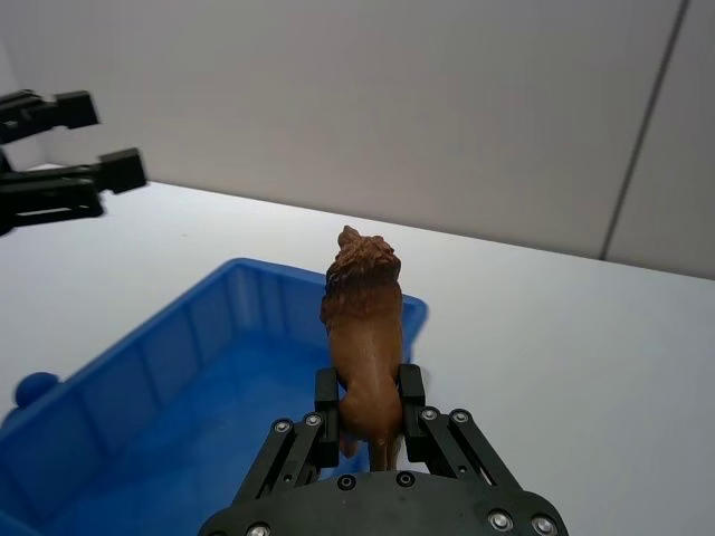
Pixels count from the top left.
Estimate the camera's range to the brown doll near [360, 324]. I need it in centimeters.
16.3
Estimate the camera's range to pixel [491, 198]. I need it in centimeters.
54.2
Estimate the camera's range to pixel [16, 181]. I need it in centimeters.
19.4
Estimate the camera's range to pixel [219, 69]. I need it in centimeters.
59.7
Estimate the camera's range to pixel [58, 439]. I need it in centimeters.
25.3
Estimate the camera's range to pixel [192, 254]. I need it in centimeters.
53.4
